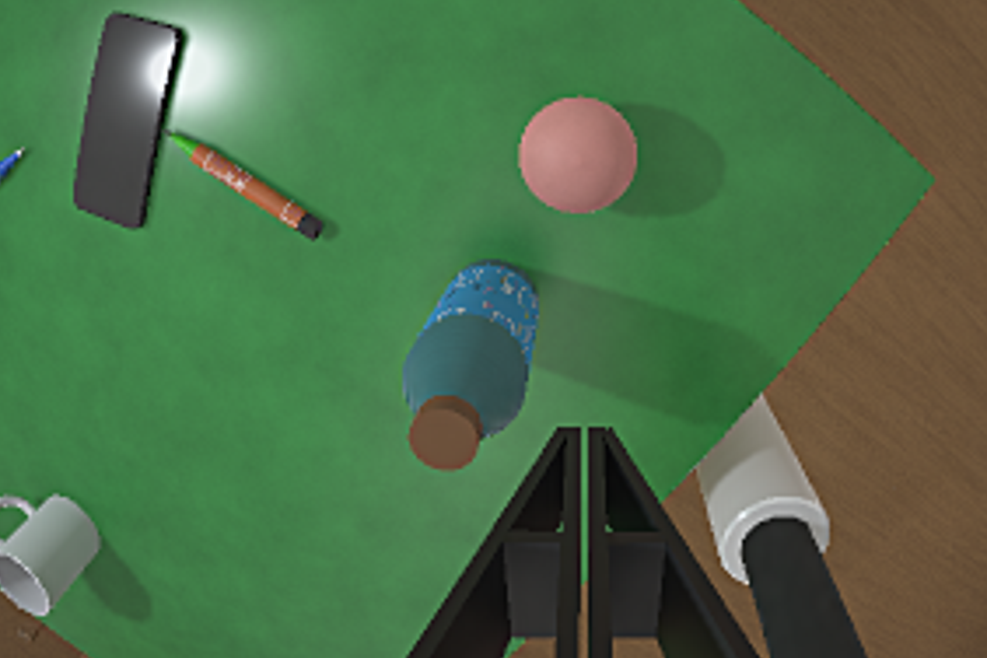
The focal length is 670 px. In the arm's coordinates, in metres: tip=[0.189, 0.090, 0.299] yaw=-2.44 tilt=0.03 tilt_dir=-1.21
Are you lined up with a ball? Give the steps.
Ball: at (579, 155)
Going straight down, the gripper lands at: (580, 192)
Gap right in the image ≈ 0.000 m
Gap up in the image ≈ 0.020 m
Image right, in the arm's axes = (cos(yaw), sin(yaw)) = (cos(-2.44), sin(-2.44)) = (-0.764, -0.645)
Image up, in the arm's axes = (-sin(yaw), cos(yaw)) = (0.645, -0.764)
Move = gap right × image right + gap up × image up = 0.000 × (-0.764, -0.645) + 0.020 × (0.645, -0.764) = (0.013, -0.015) m
New position = tip + move = (0.189, 0.090) + (0.013, -0.015) = (0.202, 0.075) m
Distance to move = √(0.013² + (-0.015)²) = 0.01985 m
Lined up (within 0.02 m)? 0.01985 < 0.02, so yes
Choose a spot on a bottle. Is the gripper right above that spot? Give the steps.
Bottle: at (470, 362)
Going straight down, the gripper lands at: (580, 192)
Gap right in the image ≈ -0.049 m
Gap up in the image ≈ -0.063 m
Image right, in the arm's axes = (cos(yaw), sin(yaw)) = (cos(-2.44), sin(-2.44)) = (-0.764, -0.645)
Image up, in the arm's axes = (-sin(yaw), cos(yaw)) = (0.645, -0.764)
Move = gap right × image right + gap up × image up = -0.049 × (-0.764, -0.645) + (-0.063) × (0.645, -0.764) = (-0.003, 0.080) m
New position = tip + move = (0.189, 0.090) + (-0.003, 0.080) = (0.186, 0.170) m
Distance to move = √((-0.003)² + 0.080²) = 0.080 m
Lined up (within 0.02 m)? 0.080 ≥ 0.02, so no
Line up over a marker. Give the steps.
Marker: at (250, 187)
Going straight down, the gripper lands at: (580, 192)
Gap right in the image ≈ -0.214 m
Gap up in the image ≈ 0.004 m
Image right, in the arm's axes = (cos(yaw), sin(yaw)) = (cos(-2.44), sin(-2.44)) = (-0.764, -0.645)
Image up, in the arm's axes = (-sin(yaw), cos(yaw)) = (0.645, -0.764)
Move = gap right × image right + gap up × image up = -0.214 × (-0.764, -0.645) + 0.004 × (0.645, -0.764) = (0.166, 0.135) m
New position = tip + move = (0.189, 0.090) + (0.166, 0.135) = (0.355, 0.225) m
Distance to move = √(0.166² + 0.135²) = 0.214 m
Lined up already (within 0.02 m)? 0.214 ≥ 0.02, so no
